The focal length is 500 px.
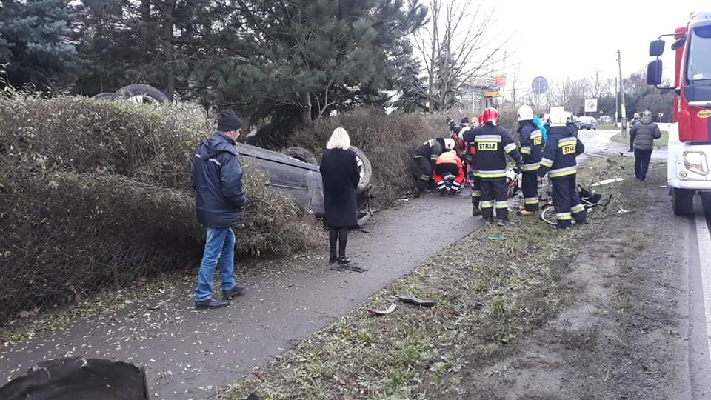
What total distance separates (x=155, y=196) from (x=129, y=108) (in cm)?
94

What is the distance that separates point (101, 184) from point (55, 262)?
82 cm

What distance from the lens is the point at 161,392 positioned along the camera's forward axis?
11.3ft

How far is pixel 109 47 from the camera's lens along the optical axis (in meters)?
10.6

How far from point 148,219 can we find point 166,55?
22.4ft

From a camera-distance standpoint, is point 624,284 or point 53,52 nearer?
point 624,284

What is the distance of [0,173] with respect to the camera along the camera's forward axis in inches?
161

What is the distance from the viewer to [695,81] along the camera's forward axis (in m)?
8.34

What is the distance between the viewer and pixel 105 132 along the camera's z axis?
4875 millimetres

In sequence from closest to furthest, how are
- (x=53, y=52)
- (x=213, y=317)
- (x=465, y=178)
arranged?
(x=213, y=317), (x=53, y=52), (x=465, y=178)

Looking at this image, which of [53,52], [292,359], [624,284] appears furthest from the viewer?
[53,52]

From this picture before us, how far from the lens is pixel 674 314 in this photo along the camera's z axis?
4664 millimetres

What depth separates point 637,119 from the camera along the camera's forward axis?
1636 cm

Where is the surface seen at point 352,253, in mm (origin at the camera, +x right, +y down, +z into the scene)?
(-36, 752, 7035)

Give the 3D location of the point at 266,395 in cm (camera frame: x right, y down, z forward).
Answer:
(-60, 133, 341)

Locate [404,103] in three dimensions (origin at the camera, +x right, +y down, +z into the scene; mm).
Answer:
(1898, -3781, 19656)

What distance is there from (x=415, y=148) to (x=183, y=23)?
5.90 metres

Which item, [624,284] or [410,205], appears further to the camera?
[410,205]

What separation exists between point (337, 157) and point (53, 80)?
16.9 ft

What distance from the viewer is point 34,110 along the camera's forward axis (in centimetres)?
442

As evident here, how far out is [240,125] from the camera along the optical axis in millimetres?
4973

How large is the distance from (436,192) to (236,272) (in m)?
6.91
